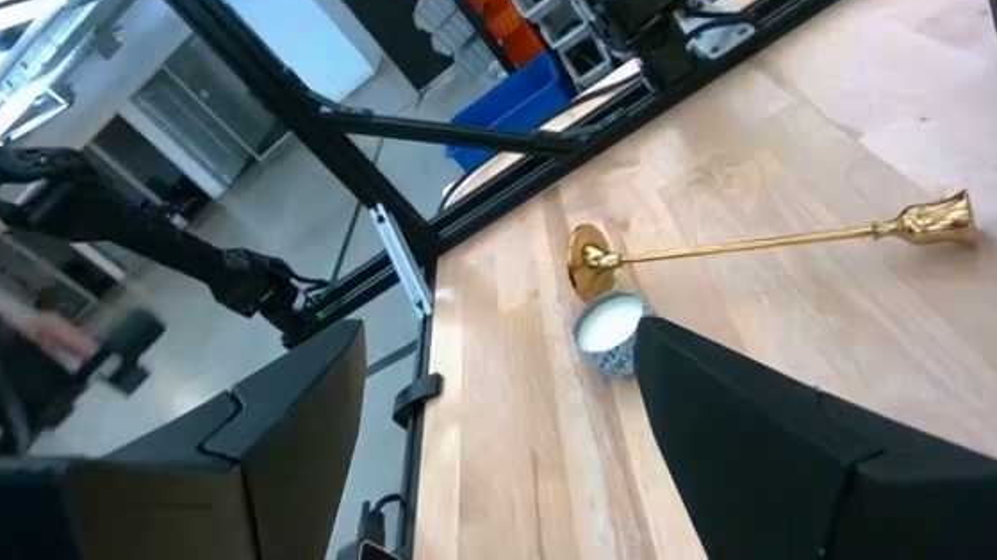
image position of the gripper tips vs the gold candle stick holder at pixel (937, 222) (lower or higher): lower
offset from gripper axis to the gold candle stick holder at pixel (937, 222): 0.263 metres right; 0.044 metres down
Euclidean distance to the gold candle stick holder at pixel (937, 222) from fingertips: 0.336 metres
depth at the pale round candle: 0.422 metres
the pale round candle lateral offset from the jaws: 0.110 metres right
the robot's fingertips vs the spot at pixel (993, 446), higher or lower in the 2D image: higher
